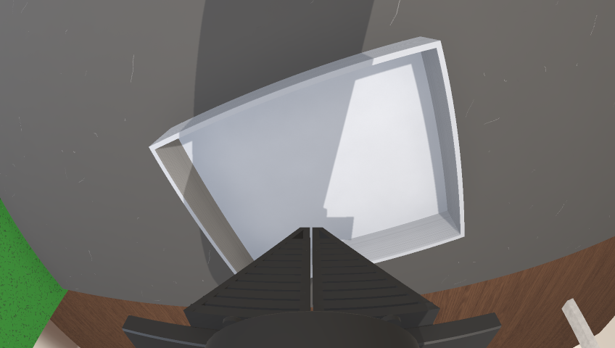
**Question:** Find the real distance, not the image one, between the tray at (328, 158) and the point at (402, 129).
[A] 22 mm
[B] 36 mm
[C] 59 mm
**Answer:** [C] 59 mm

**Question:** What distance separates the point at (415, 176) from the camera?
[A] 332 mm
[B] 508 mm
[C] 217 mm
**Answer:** [C] 217 mm

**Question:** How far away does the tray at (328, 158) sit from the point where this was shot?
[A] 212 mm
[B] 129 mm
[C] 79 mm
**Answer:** [A] 212 mm

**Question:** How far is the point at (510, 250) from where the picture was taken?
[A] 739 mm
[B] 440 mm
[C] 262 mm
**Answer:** [C] 262 mm

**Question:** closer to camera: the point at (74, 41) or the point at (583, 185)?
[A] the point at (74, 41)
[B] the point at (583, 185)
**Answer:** [A] the point at (74, 41)

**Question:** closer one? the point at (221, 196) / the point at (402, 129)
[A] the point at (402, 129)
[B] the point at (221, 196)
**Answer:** [A] the point at (402, 129)

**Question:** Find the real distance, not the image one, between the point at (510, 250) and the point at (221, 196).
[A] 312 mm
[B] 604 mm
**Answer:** [A] 312 mm

